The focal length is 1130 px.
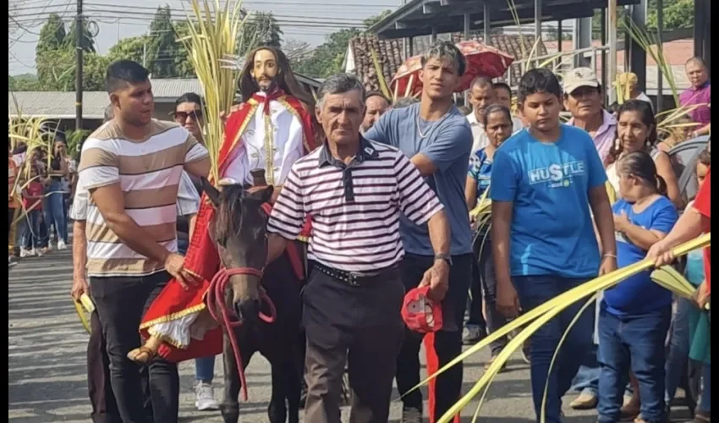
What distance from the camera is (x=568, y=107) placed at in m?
7.50

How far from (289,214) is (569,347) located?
1.61 m

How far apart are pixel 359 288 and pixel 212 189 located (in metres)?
0.88

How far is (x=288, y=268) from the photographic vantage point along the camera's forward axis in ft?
19.6

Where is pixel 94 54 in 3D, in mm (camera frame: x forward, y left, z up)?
(79438, 18627, 11022)

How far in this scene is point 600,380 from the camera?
6.41 m

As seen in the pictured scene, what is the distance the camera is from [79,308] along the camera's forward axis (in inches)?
259

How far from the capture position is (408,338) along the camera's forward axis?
21.0ft

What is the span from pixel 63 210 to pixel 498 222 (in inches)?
670

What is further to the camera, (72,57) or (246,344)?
(72,57)

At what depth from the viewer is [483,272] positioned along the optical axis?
9.23 metres

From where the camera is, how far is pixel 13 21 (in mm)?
14586

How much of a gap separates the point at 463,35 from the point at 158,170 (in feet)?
50.1

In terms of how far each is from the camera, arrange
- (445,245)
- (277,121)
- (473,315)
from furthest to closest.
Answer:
1. (473,315)
2. (277,121)
3. (445,245)

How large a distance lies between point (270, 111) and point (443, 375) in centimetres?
172

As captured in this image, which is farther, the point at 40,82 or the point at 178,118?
the point at 40,82

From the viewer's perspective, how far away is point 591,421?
6980mm

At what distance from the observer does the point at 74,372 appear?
9203 mm

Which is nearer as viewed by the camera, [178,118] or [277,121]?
[277,121]

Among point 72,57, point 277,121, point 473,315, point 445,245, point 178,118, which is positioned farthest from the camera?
point 72,57

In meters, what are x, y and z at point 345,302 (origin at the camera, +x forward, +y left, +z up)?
(5.15, 0.06, -0.41)

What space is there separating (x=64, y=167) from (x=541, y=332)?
55.9 ft

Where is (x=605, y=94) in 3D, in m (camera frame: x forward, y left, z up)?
(15.71, -3.41, 1.63)
